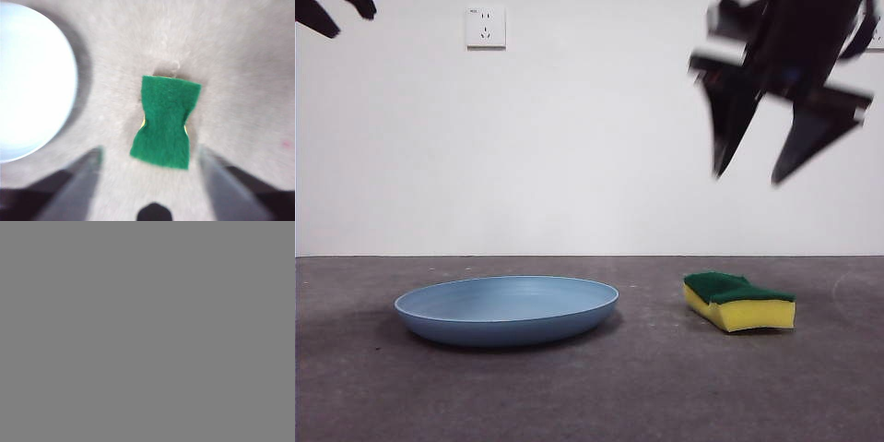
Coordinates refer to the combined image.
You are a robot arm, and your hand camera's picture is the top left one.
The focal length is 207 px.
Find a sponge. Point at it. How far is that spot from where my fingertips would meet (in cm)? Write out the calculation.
Where the fingertips would meet: at (150, 150), depth ≈ 13.4 cm
Sponge: at (149, 154), depth ≈ 22.7 cm
Forward = object depth - fingertip depth = 22.7 - 13.4 = 9.3 cm
Right of the fingertips ≈ -0.1 cm
Down from the fingertips ≈ 2.3 cm
Distance = sqrt(forward^2 + right^2 + down^2) = sqrt(9.3^2 + (-0.1)^2 + 2.3^2) = 9.6 cm
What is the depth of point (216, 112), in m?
0.255
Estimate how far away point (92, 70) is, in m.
0.273
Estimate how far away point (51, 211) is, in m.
0.075
